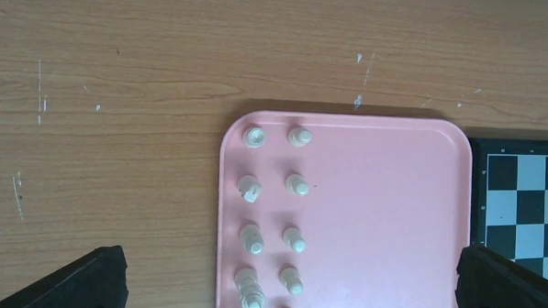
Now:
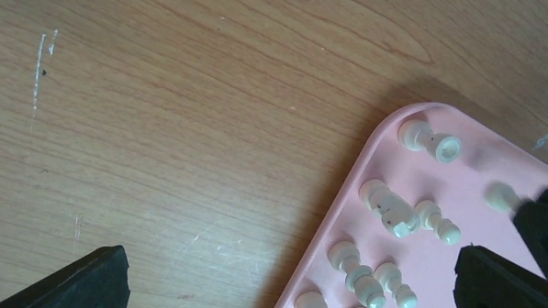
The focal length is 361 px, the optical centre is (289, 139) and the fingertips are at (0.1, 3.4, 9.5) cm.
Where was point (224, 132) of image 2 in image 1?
[134, 187]
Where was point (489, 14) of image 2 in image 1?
[264, 47]
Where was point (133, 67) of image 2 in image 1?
[65, 173]
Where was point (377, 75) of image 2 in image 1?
[211, 114]
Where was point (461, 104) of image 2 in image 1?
[276, 105]
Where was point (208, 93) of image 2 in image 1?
[114, 169]
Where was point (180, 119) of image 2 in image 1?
[104, 190]
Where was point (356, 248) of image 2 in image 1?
[255, 226]
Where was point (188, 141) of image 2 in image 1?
[114, 201]
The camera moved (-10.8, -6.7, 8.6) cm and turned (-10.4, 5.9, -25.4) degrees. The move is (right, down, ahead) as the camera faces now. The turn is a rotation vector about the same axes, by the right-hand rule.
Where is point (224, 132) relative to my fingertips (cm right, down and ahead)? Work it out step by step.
Match in image 1: (134, 187)
Lens distortion: small
With the camera's turn undone = (134, 187) rotated by (10.4, -5.9, 25.4) degrees = (96, 40)
Shift in x = 96 - 224 = -128 px
Pixels from centre = 96 - 289 = -193 px
Depth = (focal length * move right - pixels from centre * move ahead) / shift = (361 * (-10.8) - (-193) * 8.6) / (-128) = (-3898.8 - (-1659.8)) / (-128) = -2239 / (-128) = 17.5 cm
Right of the camera = (x - centre x) * depth / focal length = (224 - 289) * 17.5 / 361 = -3.2 cm
Down from the camera = (y - centre y) * depth / focal length = (132 - 139) * 17.5 / 361 = -0.3 cm
Offset = (right, down, depth) - fingertips = (-3.2, -0.3, 17.5) - (0.1, 3.4, 9.5) = (-3.3, -3.7, 8.0) cm
If I closed now, would that point be between the fingertips? no
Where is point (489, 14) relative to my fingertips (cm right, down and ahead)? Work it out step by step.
Match in image 1: (264, 47)
Lens distortion: small
With the camera's turn undone = (264, 47) rotated by (10.4, -5.9, 25.4) degrees = (285, -36)
Shift in x = 285 - 489 = -204 px
Pixels from centre = 285 - 289 = -4 px
Depth = (focal length * move right - pixels from centre * move ahead) / shift = (361 * (-10.8) - (-4) * 8.6) / (-204) = (-3898.8 - (-34.4)) / (-204) = -3864.4 / (-204) = 18.9 cm
Right of the camera ≈ 10.6 cm
Down from the camera ≈ -6.7 cm
Offset = (right, down, depth) - fingertips = (10.6, -6.7, 18.9) - (0.1, 3.4, 9.5) = (10.5, -10.1, 9.4) cm
If I closed now, would that point be between the fingertips? no
